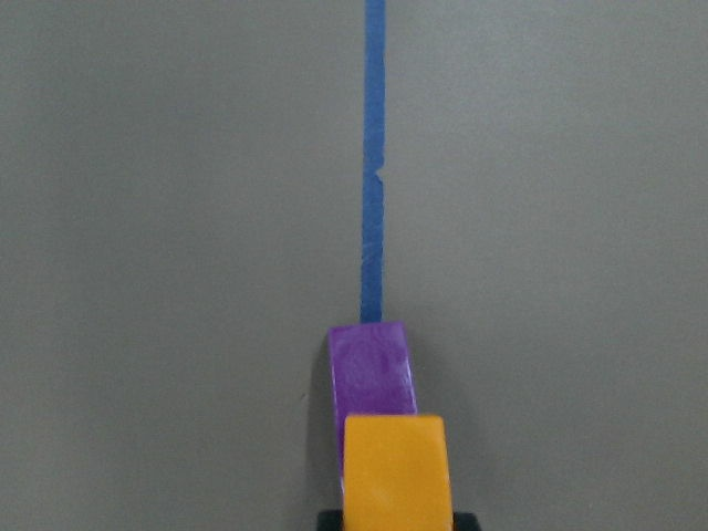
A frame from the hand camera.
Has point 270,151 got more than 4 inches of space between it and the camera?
yes
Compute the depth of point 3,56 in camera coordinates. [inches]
9.5 inches
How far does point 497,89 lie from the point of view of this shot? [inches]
9.5 inches
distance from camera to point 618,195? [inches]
9.3 inches
